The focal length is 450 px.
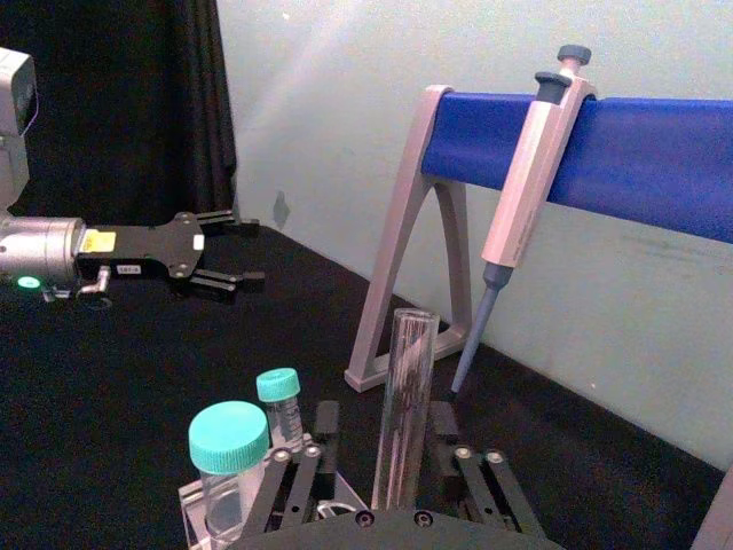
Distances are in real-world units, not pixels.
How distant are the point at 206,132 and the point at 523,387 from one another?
81.6 cm

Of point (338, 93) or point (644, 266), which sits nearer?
point (644, 266)

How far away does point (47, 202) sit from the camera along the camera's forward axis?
2.828 feet

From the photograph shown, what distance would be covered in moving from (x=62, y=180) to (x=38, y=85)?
169 millimetres

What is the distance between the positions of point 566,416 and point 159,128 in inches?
35.96

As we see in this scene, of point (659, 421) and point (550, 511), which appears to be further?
point (659, 421)

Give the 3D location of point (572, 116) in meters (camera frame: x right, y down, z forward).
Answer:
(0.125, -0.095, 0.269)

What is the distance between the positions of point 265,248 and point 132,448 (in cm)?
49.3

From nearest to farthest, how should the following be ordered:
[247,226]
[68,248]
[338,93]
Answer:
[68,248]
[247,226]
[338,93]

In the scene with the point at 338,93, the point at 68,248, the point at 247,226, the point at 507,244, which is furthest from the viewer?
the point at 338,93

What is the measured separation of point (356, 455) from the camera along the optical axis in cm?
35.8

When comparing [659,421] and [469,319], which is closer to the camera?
[659,421]

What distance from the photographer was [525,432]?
38.4 cm

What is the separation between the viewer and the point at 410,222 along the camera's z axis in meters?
0.396

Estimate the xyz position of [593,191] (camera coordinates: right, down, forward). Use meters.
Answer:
(0.138, -0.050, 0.270)

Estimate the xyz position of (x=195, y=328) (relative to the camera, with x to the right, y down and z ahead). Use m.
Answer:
(-0.201, 0.063, 0.536)

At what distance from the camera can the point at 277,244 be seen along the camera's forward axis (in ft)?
2.723

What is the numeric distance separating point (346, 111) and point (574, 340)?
0.434m

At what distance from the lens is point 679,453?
366 millimetres

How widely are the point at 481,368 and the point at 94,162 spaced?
2.752 ft

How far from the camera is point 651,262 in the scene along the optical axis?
36.7 centimetres

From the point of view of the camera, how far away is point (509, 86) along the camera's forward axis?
43.7 centimetres

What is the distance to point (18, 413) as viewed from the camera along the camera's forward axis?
0.387 meters
